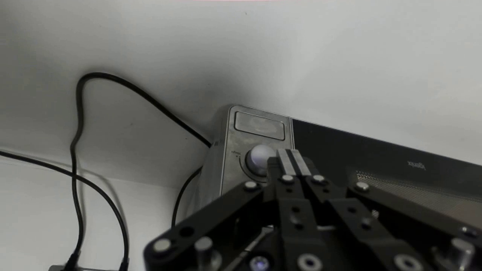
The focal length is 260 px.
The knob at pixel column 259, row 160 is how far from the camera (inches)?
Close to 9.9 in.
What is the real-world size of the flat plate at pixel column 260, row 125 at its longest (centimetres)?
6.0 cm end to end.
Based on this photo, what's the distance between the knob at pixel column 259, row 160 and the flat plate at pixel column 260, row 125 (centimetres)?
My estimate is 5.4 cm.
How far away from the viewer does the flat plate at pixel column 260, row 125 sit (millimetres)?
The flat plate at pixel column 260, row 125 sits about 291 mm away.
